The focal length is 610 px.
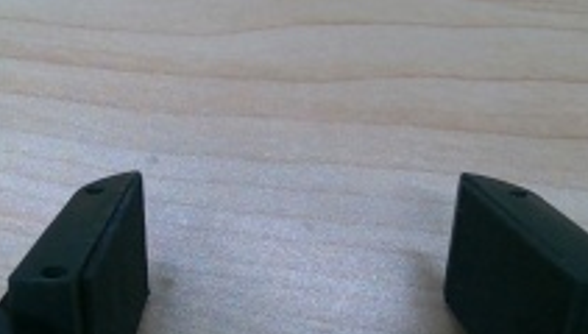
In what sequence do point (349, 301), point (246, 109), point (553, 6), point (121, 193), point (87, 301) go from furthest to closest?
point (553, 6) > point (246, 109) > point (349, 301) > point (121, 193) > point (87, 301)

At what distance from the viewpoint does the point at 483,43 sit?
0.142 m

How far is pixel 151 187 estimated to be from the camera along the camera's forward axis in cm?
11.7

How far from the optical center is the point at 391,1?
0.148m

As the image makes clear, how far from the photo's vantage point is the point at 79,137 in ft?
0.400

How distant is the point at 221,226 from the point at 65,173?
0.109ft

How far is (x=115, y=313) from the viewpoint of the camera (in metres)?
0.074

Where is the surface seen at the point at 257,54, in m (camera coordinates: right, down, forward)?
(-0.008, -0.025, 0.137)

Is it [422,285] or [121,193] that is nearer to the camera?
[121,193]

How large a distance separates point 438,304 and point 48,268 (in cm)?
6.9

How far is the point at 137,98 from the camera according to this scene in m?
0.128

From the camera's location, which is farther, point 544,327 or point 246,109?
point 246,109

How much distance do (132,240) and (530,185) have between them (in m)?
0.080

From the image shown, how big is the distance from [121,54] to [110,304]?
77 mm

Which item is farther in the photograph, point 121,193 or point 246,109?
point 246,109

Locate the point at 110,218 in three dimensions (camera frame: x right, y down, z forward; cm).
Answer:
(-2.4, 0.7, 7.7)

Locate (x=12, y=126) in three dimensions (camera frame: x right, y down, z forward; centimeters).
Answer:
(-5.9, -0.8, 12.3)

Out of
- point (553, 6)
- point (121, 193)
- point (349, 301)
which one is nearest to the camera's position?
point (121, 193)

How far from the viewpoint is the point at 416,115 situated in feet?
0.428

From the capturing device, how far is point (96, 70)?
0.132 metres

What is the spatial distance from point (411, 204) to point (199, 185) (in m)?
0.041

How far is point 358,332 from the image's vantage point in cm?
10.4

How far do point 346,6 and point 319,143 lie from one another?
40mm
